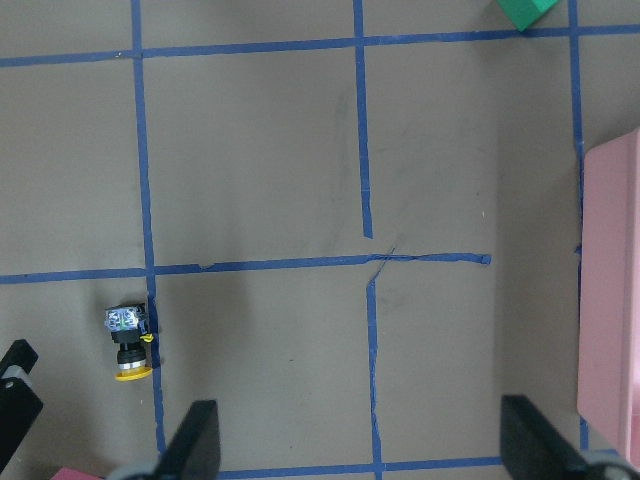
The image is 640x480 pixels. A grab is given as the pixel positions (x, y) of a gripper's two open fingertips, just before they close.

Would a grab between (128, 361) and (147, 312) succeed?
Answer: No

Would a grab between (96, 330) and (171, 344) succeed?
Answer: Yes

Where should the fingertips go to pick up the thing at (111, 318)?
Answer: [[111, 342], [164, 332]]

